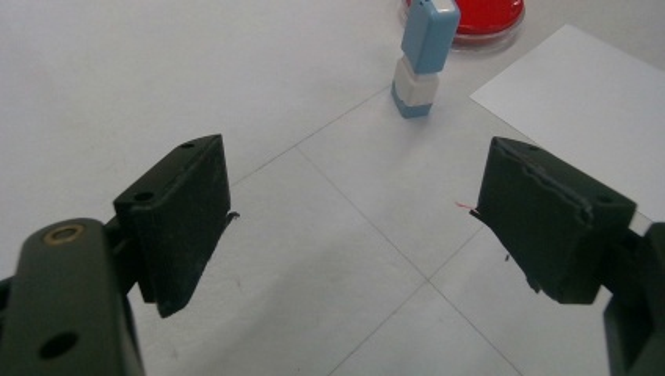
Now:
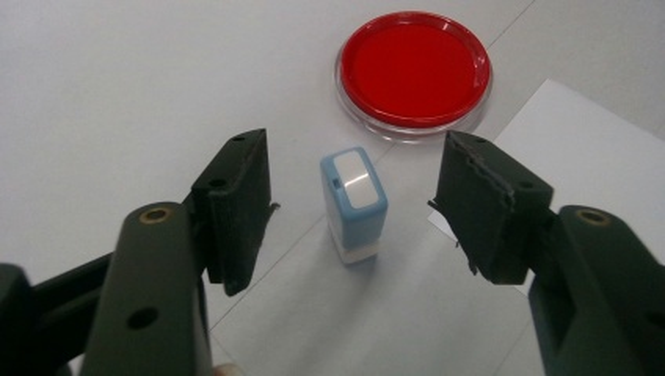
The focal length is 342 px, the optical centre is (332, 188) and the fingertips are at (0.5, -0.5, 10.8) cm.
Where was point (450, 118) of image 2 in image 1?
[492, 29]
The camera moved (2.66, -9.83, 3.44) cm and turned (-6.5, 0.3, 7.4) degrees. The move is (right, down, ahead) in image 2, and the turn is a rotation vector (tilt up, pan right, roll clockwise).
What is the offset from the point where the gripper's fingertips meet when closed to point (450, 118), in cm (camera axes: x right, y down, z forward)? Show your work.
Match in image 1: (492, 29)
Lens distortion: small
Corrected for the turn = (492, 29) rotated by (6.5, -0.3, -7.4) degrees = (475, -42)
Shift in y = -42 - 118 = -160 px
Pixels from centre = -42 - 188 = -230 px
Depth = (focal length * move down - pixels from centre * move ahead) / shift = (342 * (-9.83) - (-230) * 3.44) / (-160) = (-3361.86 - (-791.2)) / (-160) = -2570.66 / (-160) = 16.1 cm
Right of the camera = (x - centre x) * depth / focal length = (450 - 332) * 16.1 / 342 = 5.6 cm
Down from the camera = (y - centre y) * depth / focal length = (118 - 188) * 16.1 / 342 = -3.3 cm
Offset = (right, down, depth) - fingertips = (5.6, -3.3, 16.1) - (0.5, -0.5, 10.8) = (5.1, -2.8, 5.3) cm
Between the fingers? no
